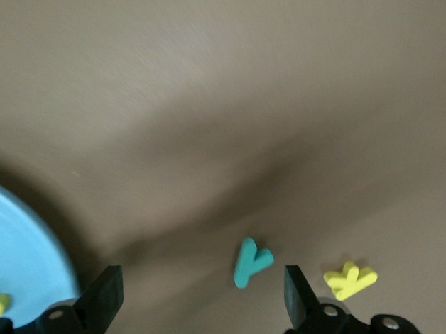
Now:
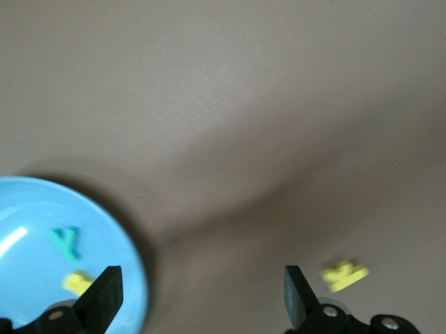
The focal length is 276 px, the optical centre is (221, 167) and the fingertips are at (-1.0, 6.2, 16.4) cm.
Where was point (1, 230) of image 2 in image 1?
out of view
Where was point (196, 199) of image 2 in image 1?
[156, 185]
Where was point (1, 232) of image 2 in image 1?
out of view
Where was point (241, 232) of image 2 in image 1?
[219, 230]
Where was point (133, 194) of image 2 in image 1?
[64, 175]
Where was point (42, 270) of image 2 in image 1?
out of view
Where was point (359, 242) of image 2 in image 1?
[367, 239]
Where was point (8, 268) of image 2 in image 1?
out of view
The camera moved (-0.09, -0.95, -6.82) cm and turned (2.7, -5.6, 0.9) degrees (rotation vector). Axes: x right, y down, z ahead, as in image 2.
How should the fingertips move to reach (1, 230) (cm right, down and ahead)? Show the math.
Match in image 1: out of view, so can't triangulate
Estimated depth ≈ 25.1 cm
Right of the camera ≈ -20.3 cm
Down from the camera ≈ 5.8 cm
From the fingertips = (right, down, depth) - fingertips = (-20.3, 5.8, 25.1) - (-1.0, 6.2, 16.4) = (-19.3, -0.4, 8.7) cm
If I closed now, would that point be between the fingertips? no
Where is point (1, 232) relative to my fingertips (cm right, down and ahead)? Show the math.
Match in image 1: out of view, so can't triangulate
Estimated depth ≈ 25.1 cm
Right of the camera ≈ -20.3 cm
Down from the camera ≈ 6.0 cm
From the fingertips = (right, down, depth) - fingertips = (-20.3, 6.0, 25.1) - (-1.0, 6.2, 16.4) = (-19.3, -0.2, 8.7) cm
If I closed now, would that point be between the fingertips? no
